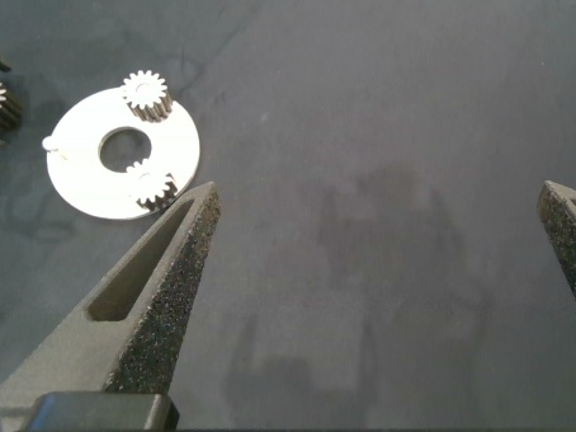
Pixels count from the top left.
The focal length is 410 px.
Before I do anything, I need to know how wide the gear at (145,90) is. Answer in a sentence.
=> The gear at (145,90) is roughly 4.2 cm across.
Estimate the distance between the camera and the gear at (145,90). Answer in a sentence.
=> The scene depth at the gear at (145,90) is 38.6 cm.
